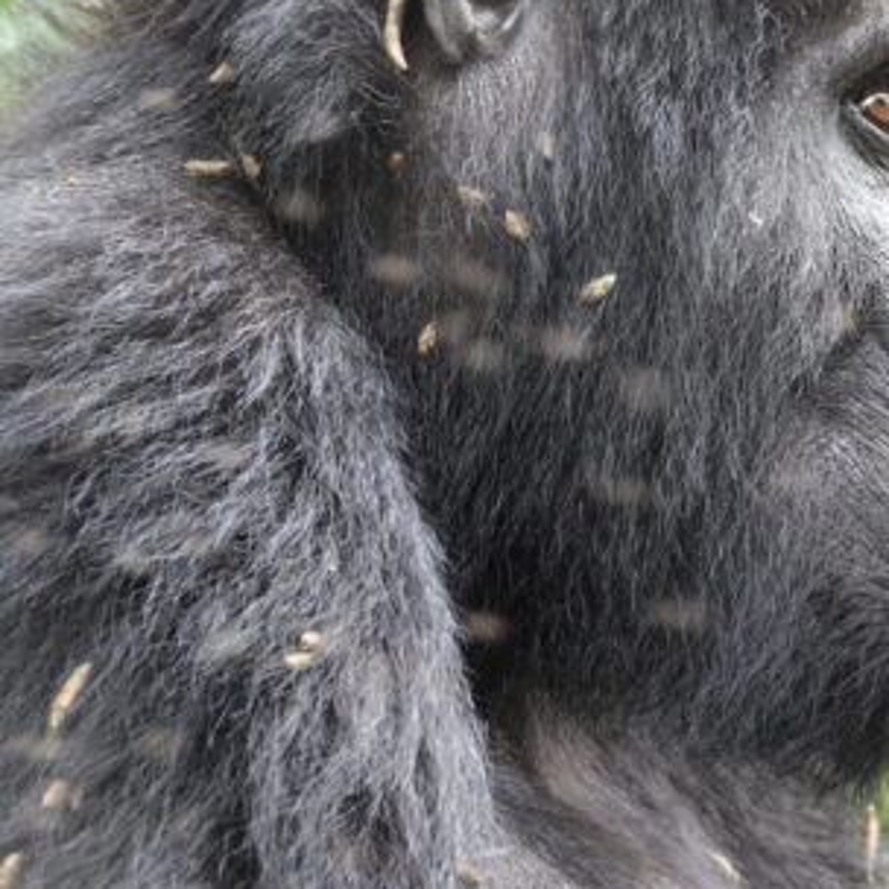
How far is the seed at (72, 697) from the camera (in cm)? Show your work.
Edges: (85, 661), (48, 732)
Real span ≈ 2.6 cm
Span in the image = sqrt((85 - 48)^2 + (732 - 661)^2) = 80 px
Focal length ≈ 9730 px
Distance = focal length * real span / span in the image = 9730 * 2.6 / 80 = 316.2 cm
